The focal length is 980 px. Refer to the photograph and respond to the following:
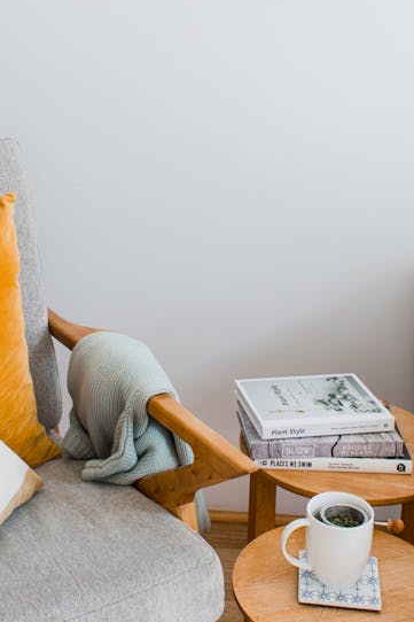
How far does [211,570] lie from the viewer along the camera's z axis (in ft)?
4.25

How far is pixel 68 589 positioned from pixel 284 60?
1062mm

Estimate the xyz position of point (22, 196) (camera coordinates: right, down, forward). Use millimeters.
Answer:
(-310, -191, 1629)

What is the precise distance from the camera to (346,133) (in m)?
1.87

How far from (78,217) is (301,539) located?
0.81 m

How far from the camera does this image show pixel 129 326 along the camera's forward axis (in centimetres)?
202

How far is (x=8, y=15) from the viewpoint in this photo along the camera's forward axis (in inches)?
71.3

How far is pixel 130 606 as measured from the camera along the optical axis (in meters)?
1.24

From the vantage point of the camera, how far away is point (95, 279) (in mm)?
1990

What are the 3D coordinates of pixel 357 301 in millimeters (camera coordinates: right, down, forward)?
(299, -21, 1986)

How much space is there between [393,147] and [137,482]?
84 centimetres

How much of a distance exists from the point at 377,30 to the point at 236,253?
504mm

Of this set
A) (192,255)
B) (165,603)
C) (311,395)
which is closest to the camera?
(165,603)

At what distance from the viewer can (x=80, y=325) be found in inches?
72.9

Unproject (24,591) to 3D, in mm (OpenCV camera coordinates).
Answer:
(-223, 340, 1220)

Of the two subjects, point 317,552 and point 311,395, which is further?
point 311,395

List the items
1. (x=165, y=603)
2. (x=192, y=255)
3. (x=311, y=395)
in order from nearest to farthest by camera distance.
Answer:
(x=165, y=603)
(x=311, y=395)
(x=192, y=255)

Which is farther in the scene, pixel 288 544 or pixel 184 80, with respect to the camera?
pixel 184 80

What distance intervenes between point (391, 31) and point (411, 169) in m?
0.26

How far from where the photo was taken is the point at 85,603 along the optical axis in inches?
47.8

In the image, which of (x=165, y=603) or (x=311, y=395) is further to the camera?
(x=311, y=395)

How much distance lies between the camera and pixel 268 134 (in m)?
1.88

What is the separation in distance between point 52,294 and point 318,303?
1.77ft
